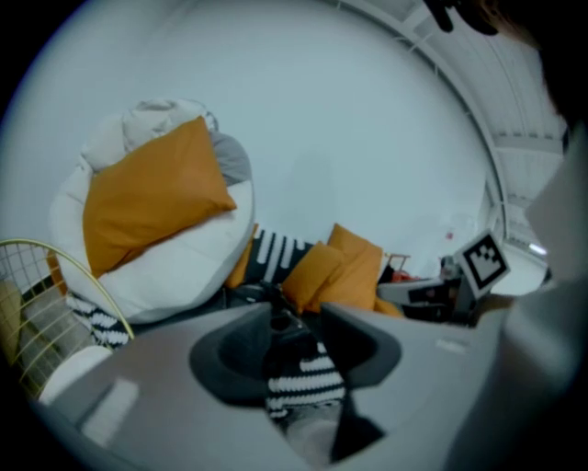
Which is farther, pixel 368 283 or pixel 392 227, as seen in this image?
pixel 392 227

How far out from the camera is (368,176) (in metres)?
0.75

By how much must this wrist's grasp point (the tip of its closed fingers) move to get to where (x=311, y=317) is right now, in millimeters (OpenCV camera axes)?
(72, 340, 495)

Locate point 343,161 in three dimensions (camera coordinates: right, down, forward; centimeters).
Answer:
(27.1, -42.0, 70.7)

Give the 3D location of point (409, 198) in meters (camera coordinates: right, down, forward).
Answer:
(0.841, -0.276, 0.836)

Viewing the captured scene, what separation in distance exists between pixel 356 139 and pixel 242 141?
0.63m

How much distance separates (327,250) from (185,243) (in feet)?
1.94

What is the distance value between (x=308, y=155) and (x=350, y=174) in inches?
10.53

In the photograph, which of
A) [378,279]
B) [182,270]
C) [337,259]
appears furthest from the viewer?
[378,279]

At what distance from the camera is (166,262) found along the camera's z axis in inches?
11.10

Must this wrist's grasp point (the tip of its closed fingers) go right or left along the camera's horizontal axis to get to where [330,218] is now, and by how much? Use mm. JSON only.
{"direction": "right", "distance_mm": 200}

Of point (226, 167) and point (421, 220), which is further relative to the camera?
point (421, 220)

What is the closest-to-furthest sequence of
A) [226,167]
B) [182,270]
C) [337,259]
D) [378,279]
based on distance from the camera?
[182,270]
[226,167]
[337,259]
[378,279]

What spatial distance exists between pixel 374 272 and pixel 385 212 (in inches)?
16.55

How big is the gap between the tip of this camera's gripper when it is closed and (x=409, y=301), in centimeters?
15.6

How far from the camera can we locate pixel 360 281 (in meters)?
0.67

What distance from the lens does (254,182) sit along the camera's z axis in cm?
67.1

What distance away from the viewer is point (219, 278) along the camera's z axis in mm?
377

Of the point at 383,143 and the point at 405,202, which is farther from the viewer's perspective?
the point at 405,202

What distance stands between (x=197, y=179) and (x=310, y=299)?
61.9cm

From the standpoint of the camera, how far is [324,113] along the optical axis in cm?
60.3

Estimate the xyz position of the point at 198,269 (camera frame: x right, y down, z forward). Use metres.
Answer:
(-0.257, 0.092, 0.322)

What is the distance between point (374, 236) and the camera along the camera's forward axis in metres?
0.88

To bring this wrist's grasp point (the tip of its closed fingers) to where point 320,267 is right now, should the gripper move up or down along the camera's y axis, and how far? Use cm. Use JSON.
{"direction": "down", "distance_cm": 9.6}

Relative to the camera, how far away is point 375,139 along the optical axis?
67.5cm

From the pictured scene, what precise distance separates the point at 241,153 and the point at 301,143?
1.235ft

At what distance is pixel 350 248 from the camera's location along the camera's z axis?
0.76m
